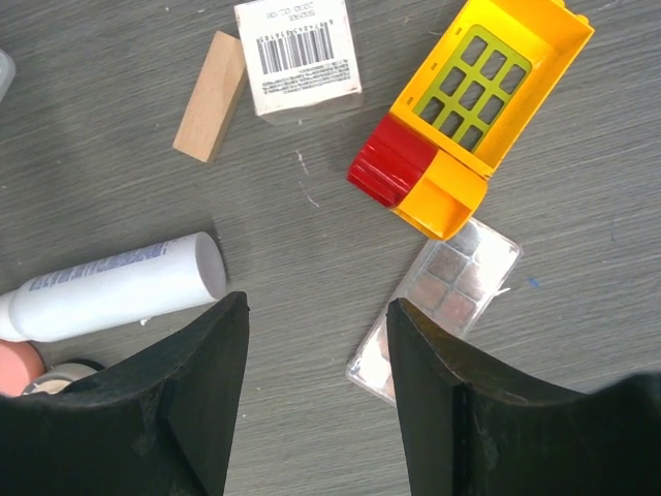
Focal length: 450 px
Turned a quarter turn counterclockwise, would the tan wooden block near column 212, row 97 sit above the red-and-yellow block near column 466, row 114 in the picture?
Answer:
No.
If the image were rotated 90 degrees counterclockwise, would the tan wooden block near column 212, row 97 be below or above the red-and-yellow block near column 466, row 114?
Answer:
Below.
